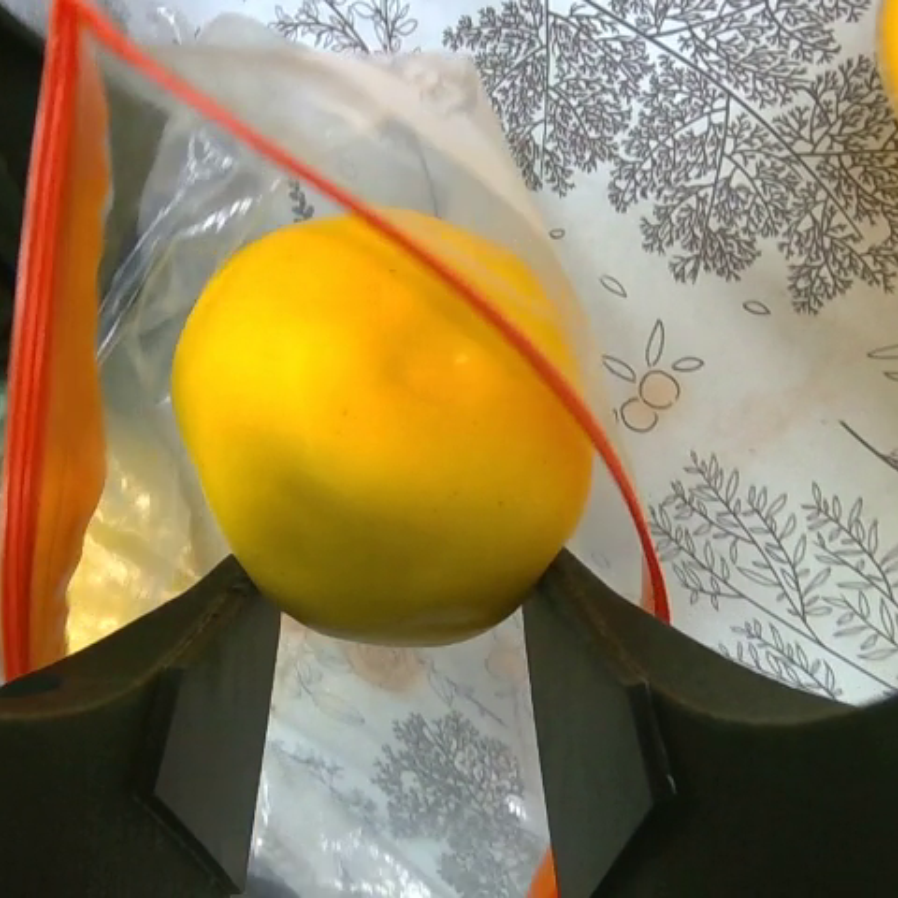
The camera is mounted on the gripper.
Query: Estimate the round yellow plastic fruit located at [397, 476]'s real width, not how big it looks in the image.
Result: 2.7 inches
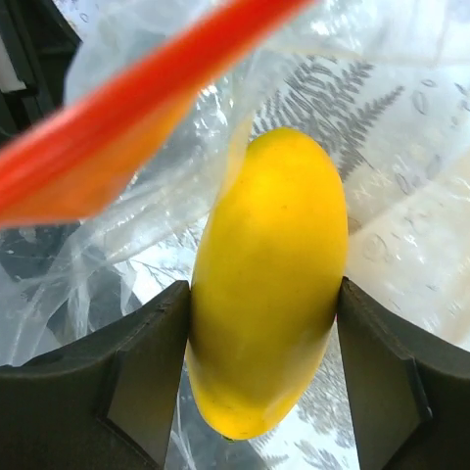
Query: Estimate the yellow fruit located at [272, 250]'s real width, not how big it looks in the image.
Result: 2.0 inches
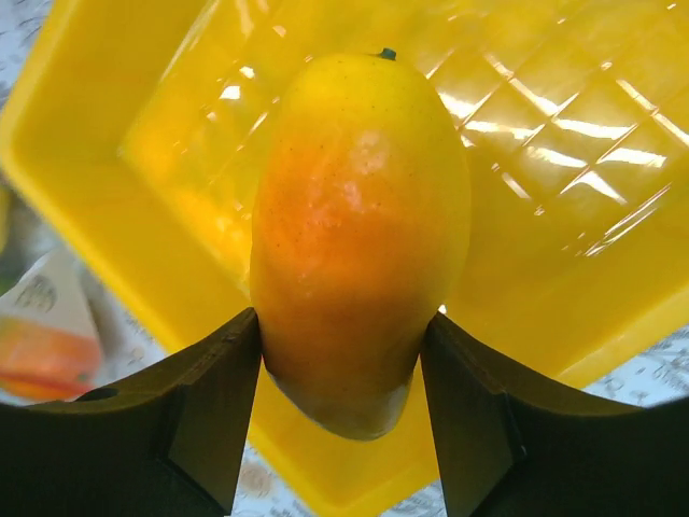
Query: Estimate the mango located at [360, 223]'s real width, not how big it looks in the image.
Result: 2.5 inches
